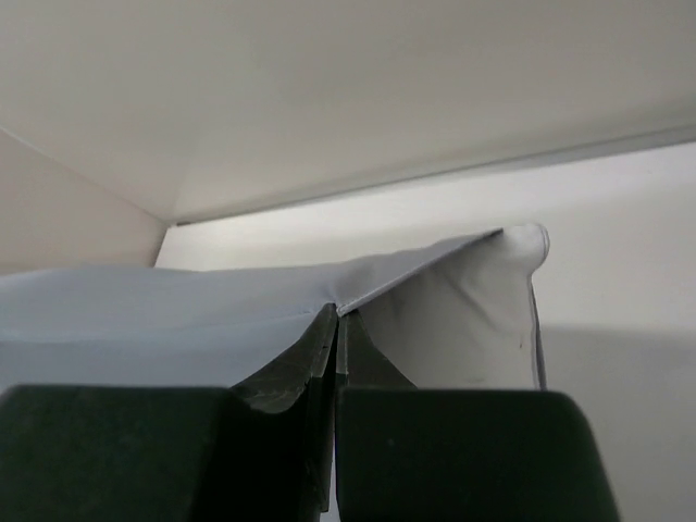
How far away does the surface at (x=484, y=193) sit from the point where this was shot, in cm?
approx. 67.7 cm

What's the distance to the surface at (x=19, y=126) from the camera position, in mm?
approx. 776 mm

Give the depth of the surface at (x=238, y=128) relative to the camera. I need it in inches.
approx. 27.7 in

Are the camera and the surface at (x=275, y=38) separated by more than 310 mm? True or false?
true

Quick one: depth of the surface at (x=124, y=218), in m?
approx. 0.997 m

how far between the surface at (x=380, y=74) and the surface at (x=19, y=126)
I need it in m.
approx. 0.686 m

